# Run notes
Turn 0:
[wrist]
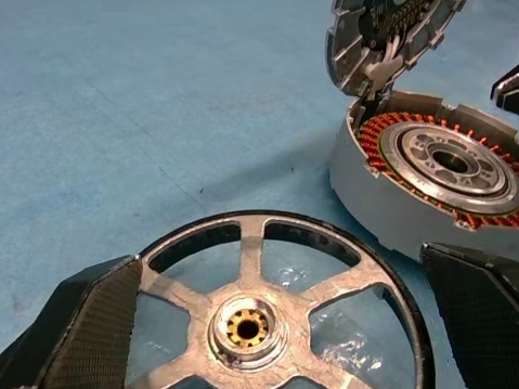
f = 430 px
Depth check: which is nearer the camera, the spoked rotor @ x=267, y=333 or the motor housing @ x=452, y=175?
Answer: That's the spoked rotor.
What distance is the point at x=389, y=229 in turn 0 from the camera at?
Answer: Its depth is about 14.6 cm.
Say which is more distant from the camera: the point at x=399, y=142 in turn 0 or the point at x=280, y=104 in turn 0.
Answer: Looks like the point at x=280, y=104 in turn 0.
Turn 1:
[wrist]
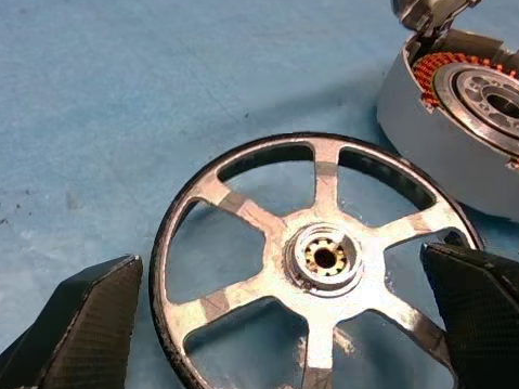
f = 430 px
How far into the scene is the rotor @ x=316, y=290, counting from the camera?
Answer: Depth: 9.9 cm.
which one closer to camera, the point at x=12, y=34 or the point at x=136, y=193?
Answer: The point at x=136, y=193 sits closer.
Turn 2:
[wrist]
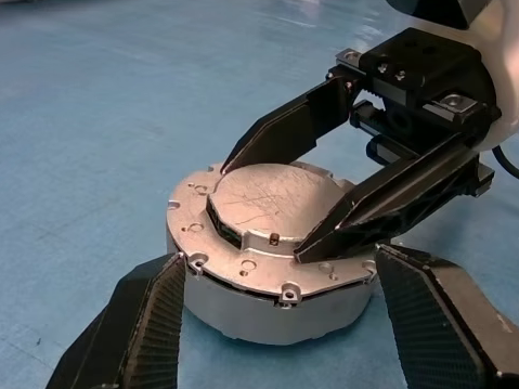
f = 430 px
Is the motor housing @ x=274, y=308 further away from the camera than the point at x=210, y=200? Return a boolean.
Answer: false
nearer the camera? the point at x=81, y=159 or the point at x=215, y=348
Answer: The point at x=215, y=348, I think.
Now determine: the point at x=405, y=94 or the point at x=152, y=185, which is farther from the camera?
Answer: Looks like the point at x=152, y=185.
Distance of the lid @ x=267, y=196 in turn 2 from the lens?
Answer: About 17.6 cm from the camera.
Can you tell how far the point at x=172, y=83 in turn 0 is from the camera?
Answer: That's 21.5 cm.
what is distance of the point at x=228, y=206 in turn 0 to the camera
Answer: It's roughly 16.0 cm from the lens.
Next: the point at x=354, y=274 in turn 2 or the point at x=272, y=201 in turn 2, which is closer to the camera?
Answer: The point at x=354, y=274 in turn 2, I think.
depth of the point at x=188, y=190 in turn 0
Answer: The camera is 16.2 cm from the point at x=188, y=190 in turn 0.
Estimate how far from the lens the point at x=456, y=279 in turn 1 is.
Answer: About 9.0 cm from the camera.
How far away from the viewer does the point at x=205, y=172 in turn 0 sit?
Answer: Estimated at 17.1 cm.
